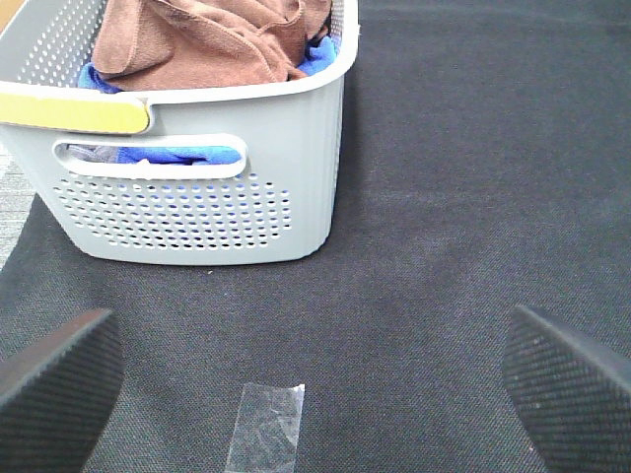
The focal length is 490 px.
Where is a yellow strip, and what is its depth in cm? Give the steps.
Position in the image: (74, 110)
Edge pixels: (71, 130), (75, 89)
Size in pixels = √((75 − 71)² + (130 − 89)²) = 41 px
Real size ≈ 2.5 cm
Distance = focal length × real size ÷ size in pixels = 490 × 2.5 ÷ 41 = 29.9 cm
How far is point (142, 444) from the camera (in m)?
0.336
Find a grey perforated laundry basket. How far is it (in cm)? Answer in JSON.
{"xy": [198, 207], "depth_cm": 35.6}
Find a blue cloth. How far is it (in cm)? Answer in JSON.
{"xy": [320, 54], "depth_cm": 54.9}
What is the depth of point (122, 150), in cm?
41.7
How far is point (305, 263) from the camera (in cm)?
42.8
